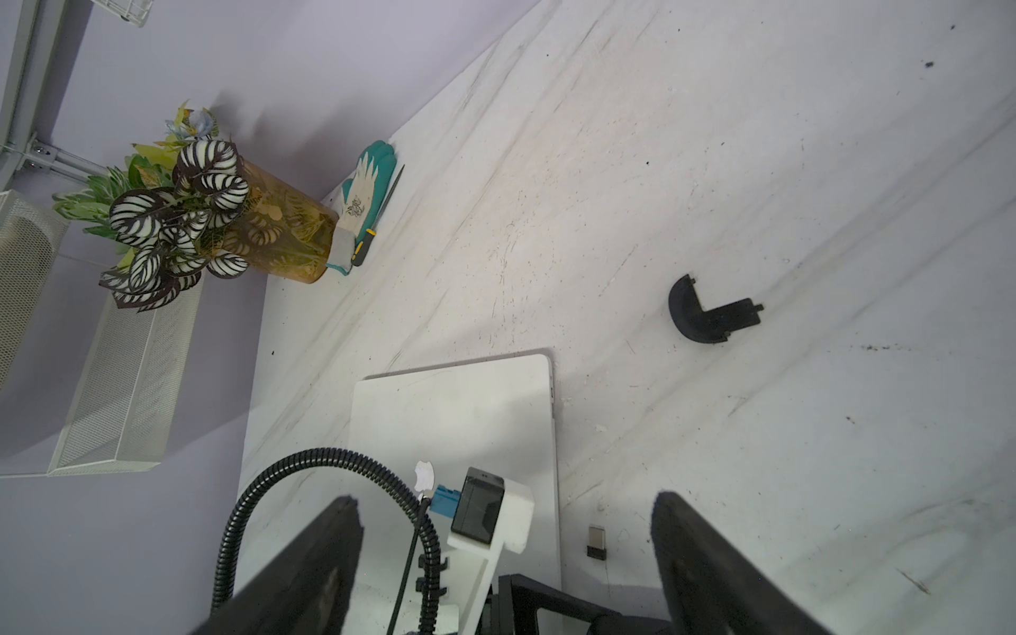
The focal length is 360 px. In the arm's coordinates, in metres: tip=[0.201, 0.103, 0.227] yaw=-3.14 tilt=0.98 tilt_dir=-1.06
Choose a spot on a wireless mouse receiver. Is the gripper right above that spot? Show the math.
Wireless mouse receiver: at (596, 542)
Where the gripper would land: (679, 473)
Error right in the picture ~ -0.066 m
Error up in the picture ~ -0.049 m
Picture right, in the arm's axes = (cos(yaw), sin(yaw)) = (cos(-3.14), sin(-3.14)) = (-1.000, -0.002)
Picture up, in the arm's axes = (-sin(yaw), cos(yaw)) = (0.002, -1.000)
Move = error right * picture right + error up * picture up = -0.066 * (-1.000, -0.002) + (-0.049) * (0.002, -1.000) = (0.066, 0.049) m
Target = tip + move = (0.201, 0.103) + (0.066, 0.049) = (0.267, 0.152) m
Distance to move = sqrt(0.066**2 + 0.049**2) = 0.082 m
Lined up (within 0.02 m)? 0.082 >= 0.02, so no
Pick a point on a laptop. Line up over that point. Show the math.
Laptop: at (457, 407)
Where the gripper would land: (679, 473)
Error right in the picture ~ -0.206 m
Error up in the picture ~ 0.053 m
Picture right, in the arm's axes = (cos(yaw), sin(yaw)) = (cos(-3.14), sin(-3.14)) = (-1.000, -0.002)
Picture up, in the arm's axes = (-sin(yaw), cos(yaw)) = (0.002, -1.000)
Move = error right * picture right + error up * picture up = -0.206 * (-1.000, -0.002) + 0.053 * (0.002, -1.000) = (0.206, -0.053) m
Target = tip + move = (0.201, 0.103) + (0.206, -0.053) = (0.407, 0.050) m
Distance to move = sqrt(0.206**2 + (-0.053)**2) = 0.213 m
Already lined up (within 0.02 m)? 0.213 >= 0.02, so no
